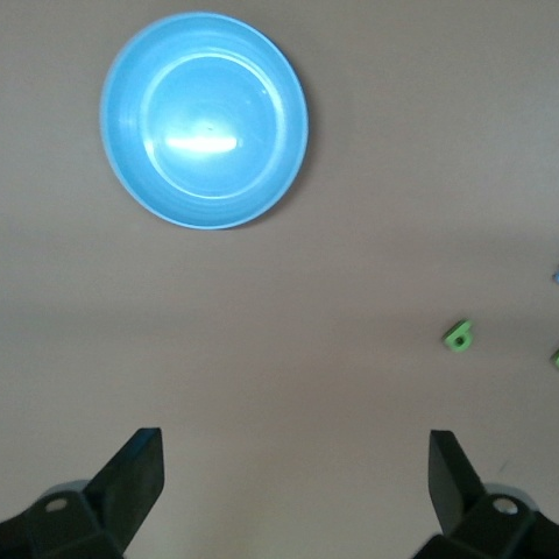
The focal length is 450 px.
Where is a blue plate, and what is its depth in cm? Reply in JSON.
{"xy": [205, 107], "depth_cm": 44.7}
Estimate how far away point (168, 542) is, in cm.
55.7
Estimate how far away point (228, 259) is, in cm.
48.4
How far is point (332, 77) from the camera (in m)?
0.444
